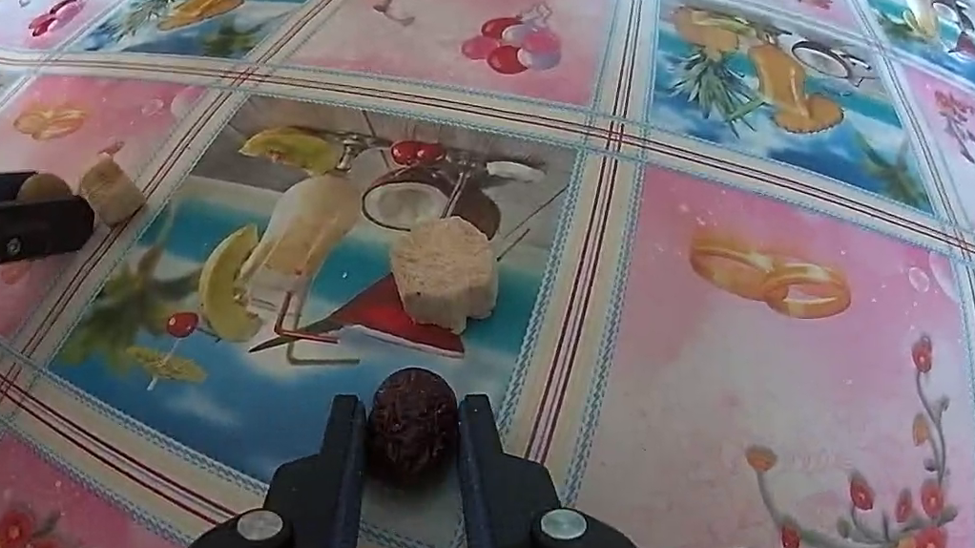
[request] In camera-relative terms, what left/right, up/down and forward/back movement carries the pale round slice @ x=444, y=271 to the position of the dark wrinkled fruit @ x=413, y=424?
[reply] left: 7 mm; down: 31 mm; back: 20 mm
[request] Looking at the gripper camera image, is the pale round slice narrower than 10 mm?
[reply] no
